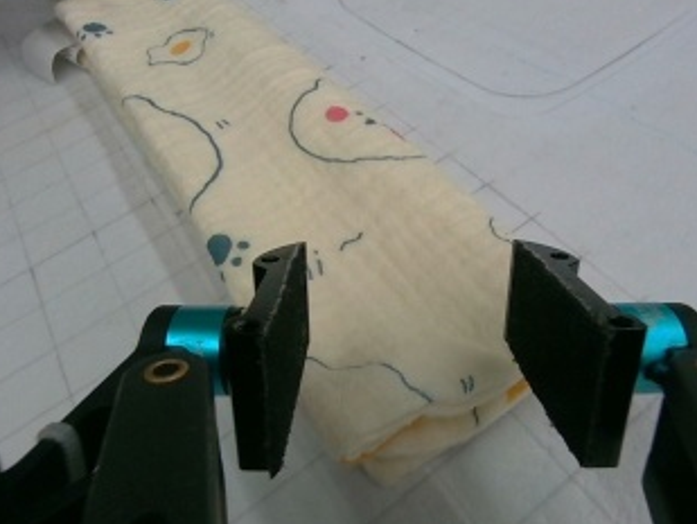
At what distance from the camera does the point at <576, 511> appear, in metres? 0.10
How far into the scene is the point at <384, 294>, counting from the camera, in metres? 0.12
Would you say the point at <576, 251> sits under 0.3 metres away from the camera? yep
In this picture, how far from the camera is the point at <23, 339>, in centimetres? 16
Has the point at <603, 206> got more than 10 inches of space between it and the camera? nope
